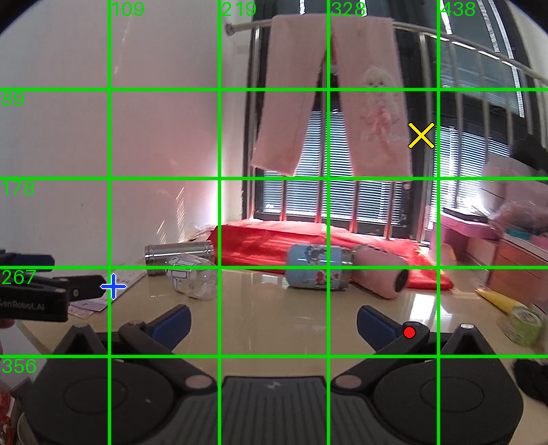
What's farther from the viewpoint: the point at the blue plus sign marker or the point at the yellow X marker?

point at the yellow X marker

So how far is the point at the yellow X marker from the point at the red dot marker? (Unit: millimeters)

898

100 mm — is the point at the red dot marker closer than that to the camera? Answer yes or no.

yes

